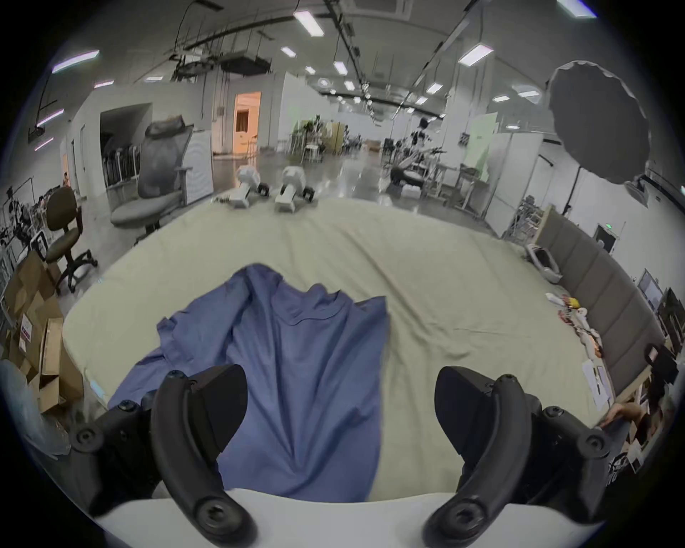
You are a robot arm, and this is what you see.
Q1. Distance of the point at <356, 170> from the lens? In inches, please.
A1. 188.0

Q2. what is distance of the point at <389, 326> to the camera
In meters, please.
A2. 0.390

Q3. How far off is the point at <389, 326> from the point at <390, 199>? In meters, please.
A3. 3.050

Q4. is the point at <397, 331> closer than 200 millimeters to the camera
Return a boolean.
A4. false

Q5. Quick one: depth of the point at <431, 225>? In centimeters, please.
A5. 91.9

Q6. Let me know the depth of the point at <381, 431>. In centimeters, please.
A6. 22.8

